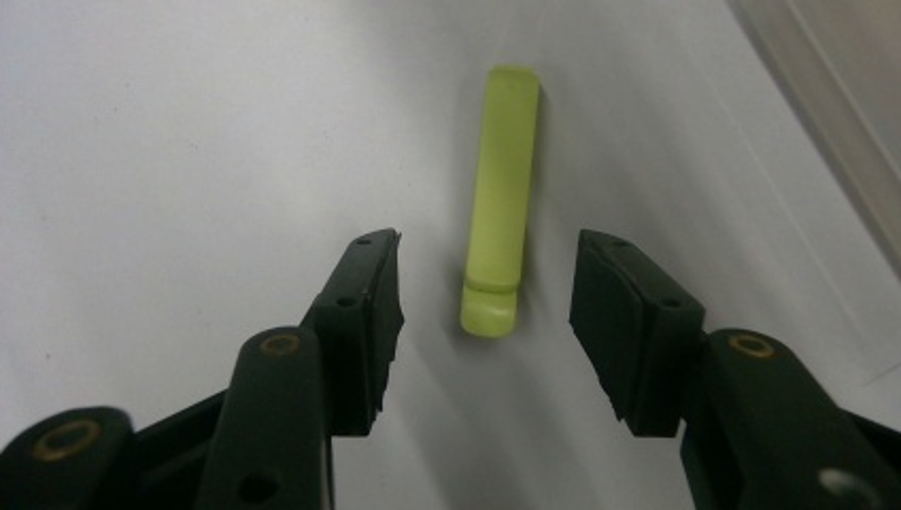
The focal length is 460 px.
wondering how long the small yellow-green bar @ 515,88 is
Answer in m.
0.067
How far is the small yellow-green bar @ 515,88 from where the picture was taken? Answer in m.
0.112
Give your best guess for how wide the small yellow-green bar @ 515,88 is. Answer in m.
0.013
